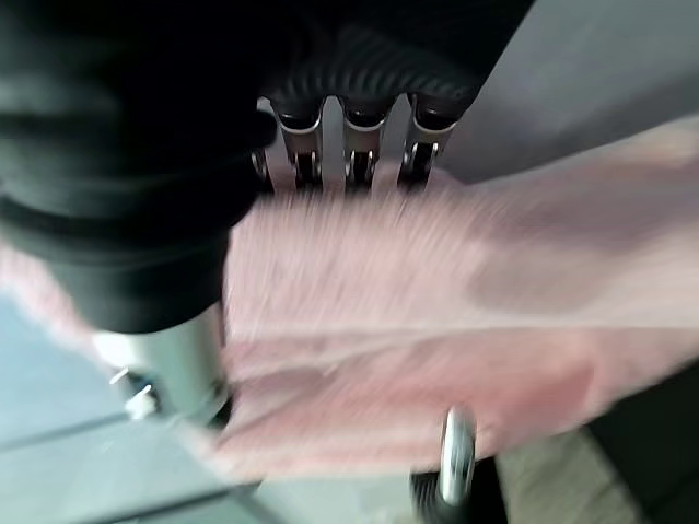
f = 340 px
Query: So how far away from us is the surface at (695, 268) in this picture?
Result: Close to 6.5 inches.
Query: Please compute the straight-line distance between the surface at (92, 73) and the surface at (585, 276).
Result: About 7.3 inches, straight-line.
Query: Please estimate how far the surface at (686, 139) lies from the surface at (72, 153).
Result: It comes to 9.7 inches.
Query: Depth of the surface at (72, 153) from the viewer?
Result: 1.7 inches, roughly.
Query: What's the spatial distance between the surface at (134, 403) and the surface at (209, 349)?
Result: Best guess: 1.2 inches.
